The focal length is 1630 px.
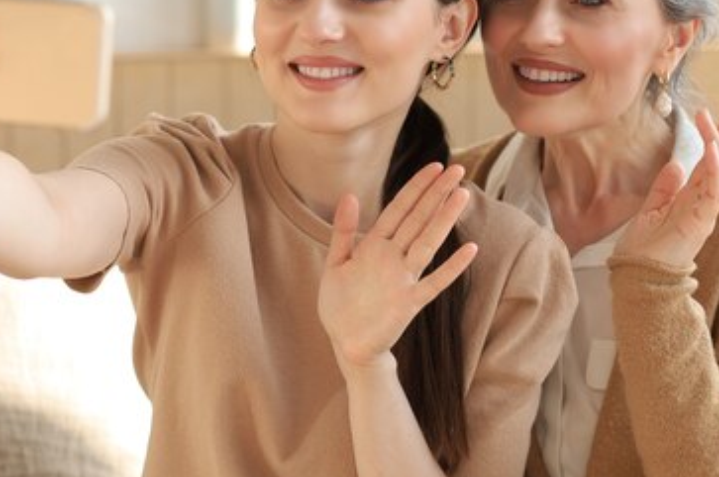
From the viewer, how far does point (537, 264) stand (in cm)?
145

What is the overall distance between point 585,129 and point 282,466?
1.59ft

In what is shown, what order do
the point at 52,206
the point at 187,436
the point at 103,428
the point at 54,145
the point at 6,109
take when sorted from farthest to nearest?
the point at 54,145, the point at 103,428, the point at 187,436, the point at 52,206, the point at 6,109

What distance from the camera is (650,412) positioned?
4.81 feet

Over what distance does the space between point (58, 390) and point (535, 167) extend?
2.36 feet

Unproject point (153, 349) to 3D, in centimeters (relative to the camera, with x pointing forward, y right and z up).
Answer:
(145, -18, -10)

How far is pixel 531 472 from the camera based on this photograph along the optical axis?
1.62m

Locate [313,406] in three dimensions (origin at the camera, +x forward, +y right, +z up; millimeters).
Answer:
(1394, -39, -144)

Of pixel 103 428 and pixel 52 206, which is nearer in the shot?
pixel 52 206

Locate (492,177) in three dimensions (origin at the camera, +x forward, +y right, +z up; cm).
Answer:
(177, 14, 7)

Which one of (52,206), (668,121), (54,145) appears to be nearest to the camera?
(52,206)

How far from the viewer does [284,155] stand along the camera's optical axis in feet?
4.71

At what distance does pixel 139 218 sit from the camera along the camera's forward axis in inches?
51.6

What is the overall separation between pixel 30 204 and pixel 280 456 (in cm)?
36

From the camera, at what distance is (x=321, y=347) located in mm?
1401

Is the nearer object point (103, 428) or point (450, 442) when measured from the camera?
point (450, 442)

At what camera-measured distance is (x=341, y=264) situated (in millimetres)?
1296

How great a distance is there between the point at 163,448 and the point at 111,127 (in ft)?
6.11

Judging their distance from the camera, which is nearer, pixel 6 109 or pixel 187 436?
pixel 6 109

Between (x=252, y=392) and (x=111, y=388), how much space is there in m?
0.81

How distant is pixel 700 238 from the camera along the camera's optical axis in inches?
56.9

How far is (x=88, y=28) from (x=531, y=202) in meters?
0.90

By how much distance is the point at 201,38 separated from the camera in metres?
3.43
